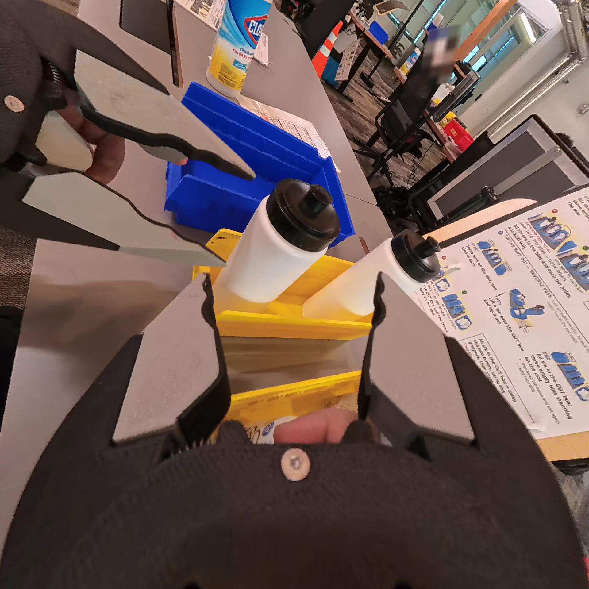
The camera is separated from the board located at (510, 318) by 0.35 m.
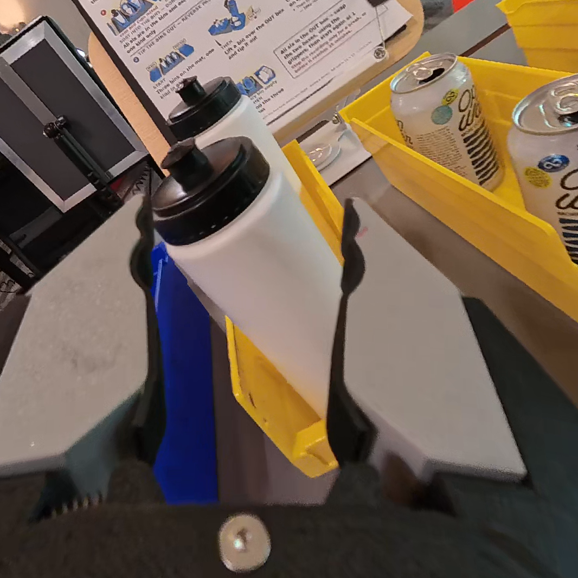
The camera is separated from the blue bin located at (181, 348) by 0.38 m.
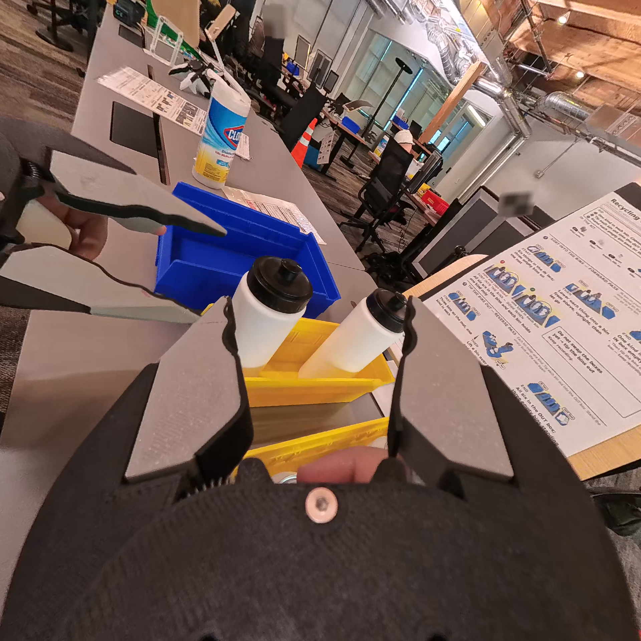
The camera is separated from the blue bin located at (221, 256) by 0.56 m.
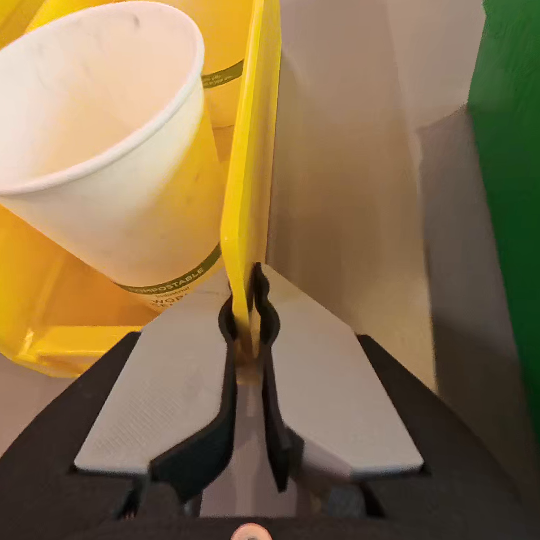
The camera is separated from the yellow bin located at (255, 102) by 0.12 m.
